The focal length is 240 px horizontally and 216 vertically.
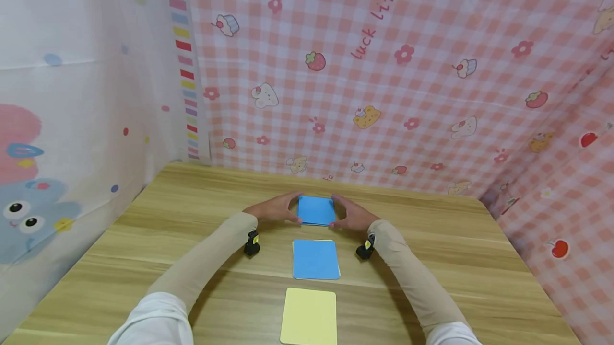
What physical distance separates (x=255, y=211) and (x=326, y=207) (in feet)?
0.72

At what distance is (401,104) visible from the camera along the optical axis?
0.58 m

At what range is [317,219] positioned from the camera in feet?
2.13

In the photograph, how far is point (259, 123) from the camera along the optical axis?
2.085ft

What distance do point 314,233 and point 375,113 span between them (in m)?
0.36

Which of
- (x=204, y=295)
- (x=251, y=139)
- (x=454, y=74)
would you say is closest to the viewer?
(x=204, y=295)

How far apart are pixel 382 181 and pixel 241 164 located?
444mm

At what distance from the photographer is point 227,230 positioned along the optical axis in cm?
46.4

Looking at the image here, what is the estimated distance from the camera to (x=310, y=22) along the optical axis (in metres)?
0.46

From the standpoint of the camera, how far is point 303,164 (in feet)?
2.43

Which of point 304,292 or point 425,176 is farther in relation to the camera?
point 425,176

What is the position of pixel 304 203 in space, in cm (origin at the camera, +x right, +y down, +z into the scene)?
(-1.3, 9.7, 67.1)

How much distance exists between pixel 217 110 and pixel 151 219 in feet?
1.10

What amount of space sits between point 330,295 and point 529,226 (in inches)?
22.09

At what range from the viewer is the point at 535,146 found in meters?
0.65

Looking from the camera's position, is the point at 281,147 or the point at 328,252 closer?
the point at 328,252

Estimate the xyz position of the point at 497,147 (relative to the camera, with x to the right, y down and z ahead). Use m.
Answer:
(0.497, -0.074, 0.633)

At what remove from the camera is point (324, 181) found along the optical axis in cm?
76.4

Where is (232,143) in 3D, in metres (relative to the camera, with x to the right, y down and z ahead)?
(-0.222, -0.095, 0.694)

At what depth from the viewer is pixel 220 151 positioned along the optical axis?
71.7 cm

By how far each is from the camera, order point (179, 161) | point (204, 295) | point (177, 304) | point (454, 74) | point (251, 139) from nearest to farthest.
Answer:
point (177, 304) < point (204, 295) < point (454, 74) < point (251, 139) < point (179, 161)

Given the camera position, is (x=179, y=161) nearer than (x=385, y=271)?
No

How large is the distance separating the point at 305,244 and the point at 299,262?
0.05 m
